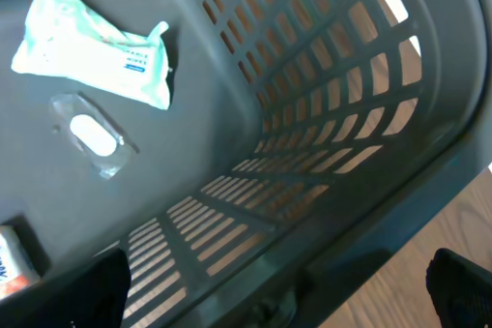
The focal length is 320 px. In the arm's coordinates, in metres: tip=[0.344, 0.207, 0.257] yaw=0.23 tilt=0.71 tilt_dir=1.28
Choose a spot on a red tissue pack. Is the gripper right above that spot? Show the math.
Red tissue pack: pixel (0, 260)
Where the gripper would land: (273, 265)
Error right in the image ≈ -0.143 m
Error up in the image ≈ -0.032 m
Image right, in the arm's axes = (cos(yaw), sin(yaw)) = (cos(0.23), sin(0.23)) = (0.974, 0.228)
Image up, in the arm's axes = (-sin(yaw), cos(yaw)) = (-0.228, 0.974)
Move = error right × image right + error up × image up = -0.143 × (0.974, 0.228) + (-0.032) × (-0.228, 0.974) = (-0.132, -0.064) m
Target = tip + move = (0.344, 0.207) + (-0.132, -0.064) = (0.212, 0.143) m
Distance to move = √((-0.132)² + (-0.064)²) = 0.147 m
Lined up (within 0.02 m)? 0.147 ≥ 0.02, so no
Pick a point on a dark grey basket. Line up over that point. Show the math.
Dark grey basket: pixel (419, 164)
Where the gripper would land: (273, 265)
Error right in the image ≈ 0.056 m
Error up in the image ≈ 0.033 m
Image right, in the arm's axes = (cos(yaw), sin(yaw)) = (cos(0.23), sin(0.23)) = (0.974, 0.228)
Image up, in the arm's axes = (-sin(yaw), cos(yaw)) = (-0.228, 0.974)
Move = error right × image right + error up × image up = 0.056 × (0.974, 0.228) + 0.033 × (-0.228, 0.974) = (0.047, 0.045) m
Target = tip + move = (0.344, 0.207) + (0.047, 0.045) = (0.391, 0.252) m
Distance to move = √(0.047² + 0.045²) = 0.065 m
Lined up already (within 0.02 m)? 0.065 ≥ 0.02, so no
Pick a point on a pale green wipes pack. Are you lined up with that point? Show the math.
Pale green wipes pack: pixel (96, 46)
Where the gripper would land: (273, 265)
Error right in the image ≈ -0.087 m
Error up in the image ≈ 0.157 m
Image right, in the arm's axes = (cos(yaw), sin(yaw)) = (cos(0.23), sin(0.23)) = (0.974, 0.228)
Image up, in the arm's axes = (-sin(yaw), cos(yaw)) = (-0.228, 0.974)
Move = error right × image right + error up × image up = -0.087 × (0.974, 0.228) + 0.157 × (-0.228, 0.974) = (-0.121, 0.133) m
Target = tip + move = (0.344, 0.207) + (-0.121, 0.133) = (0.223, 0.340) m
Distance to move = √((-0.121)² + 0.133²) = 0.180 m
Lined up (within 0.02 m)? 0.180 ≥ 0.02, so no
